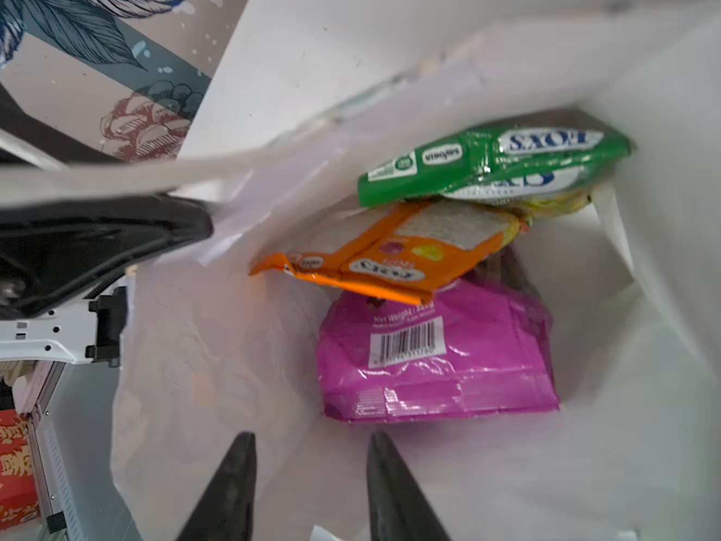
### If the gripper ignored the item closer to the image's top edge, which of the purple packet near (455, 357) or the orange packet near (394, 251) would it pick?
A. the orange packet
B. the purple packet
B. the purple packet

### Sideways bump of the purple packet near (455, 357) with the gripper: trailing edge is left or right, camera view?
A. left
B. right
A. left

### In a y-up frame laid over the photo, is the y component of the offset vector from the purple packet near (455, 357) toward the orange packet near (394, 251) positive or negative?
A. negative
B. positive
B. positive

